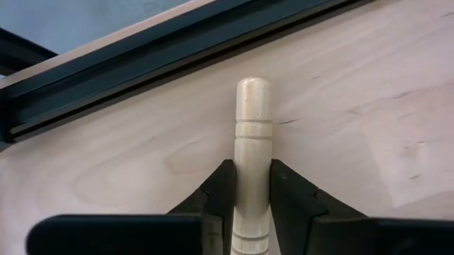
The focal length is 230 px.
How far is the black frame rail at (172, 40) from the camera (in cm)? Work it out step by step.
Actual size ≈ 2.5 cm
Endpoints: (165, 22), (185, 73)
Apparent size = √((185 - 165)² + (73 - 22)²) = 55 px
Depth = focal length × actual size / apparent size = 230 × 2.5 / 55 = 10.5 cm
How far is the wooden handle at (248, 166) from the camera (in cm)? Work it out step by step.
Actual size ≈ 1.4 cm
Endpoints: (236, 166), (268, 167)
Apparent size = √((268 - 236)² + (167 - 166)²) = 32 px
Depth = focal length × actual size / apparent size = 230 × 1.4 / 32 = 10.1 cm
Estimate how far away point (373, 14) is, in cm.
11.0
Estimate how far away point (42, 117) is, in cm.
10.3
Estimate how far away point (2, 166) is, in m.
0.118
